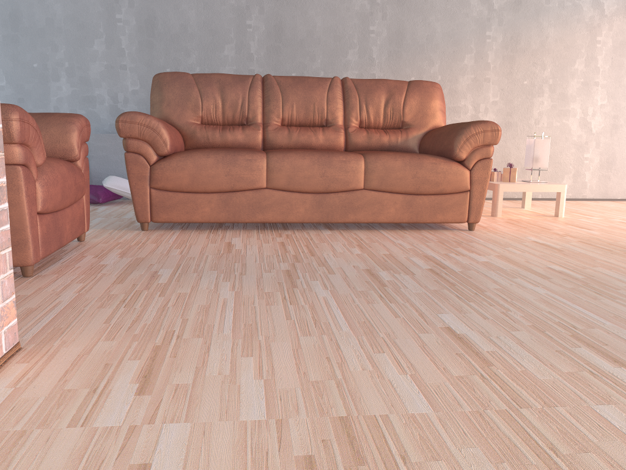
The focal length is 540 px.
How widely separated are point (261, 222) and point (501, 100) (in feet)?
9.64

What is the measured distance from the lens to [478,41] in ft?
15.7

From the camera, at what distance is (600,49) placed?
4940 mm

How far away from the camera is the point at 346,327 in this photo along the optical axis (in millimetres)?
1542

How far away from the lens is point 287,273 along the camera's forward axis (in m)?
2.15

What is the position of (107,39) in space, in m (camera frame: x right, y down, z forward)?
(-1.68, -1.59, 4.43)

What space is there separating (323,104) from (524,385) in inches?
111

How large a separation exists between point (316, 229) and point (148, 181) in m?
0.99

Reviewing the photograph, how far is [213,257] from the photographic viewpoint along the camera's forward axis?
94.9 inches

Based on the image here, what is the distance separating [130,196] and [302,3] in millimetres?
2140

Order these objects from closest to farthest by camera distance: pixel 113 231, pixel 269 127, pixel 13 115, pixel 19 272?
1. pixel 13 115
2. pixel 19 272
3. pixel 113 231
4. pixel 269 127

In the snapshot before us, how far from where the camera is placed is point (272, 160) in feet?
9.96

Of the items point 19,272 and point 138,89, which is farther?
point 138,89

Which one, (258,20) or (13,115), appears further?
(258,20)

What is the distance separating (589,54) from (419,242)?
3292mm

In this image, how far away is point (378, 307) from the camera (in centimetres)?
173

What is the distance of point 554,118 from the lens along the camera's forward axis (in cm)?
500

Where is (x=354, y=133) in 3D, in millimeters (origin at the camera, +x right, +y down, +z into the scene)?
(280, -685, 3672)

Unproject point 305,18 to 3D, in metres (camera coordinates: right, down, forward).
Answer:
(-0.06, -1.83, 4.58)

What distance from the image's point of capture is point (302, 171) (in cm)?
304

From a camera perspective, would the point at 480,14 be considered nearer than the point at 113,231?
No

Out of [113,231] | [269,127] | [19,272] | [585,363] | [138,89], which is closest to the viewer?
[585,363]

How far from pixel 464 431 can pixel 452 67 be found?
433 cm
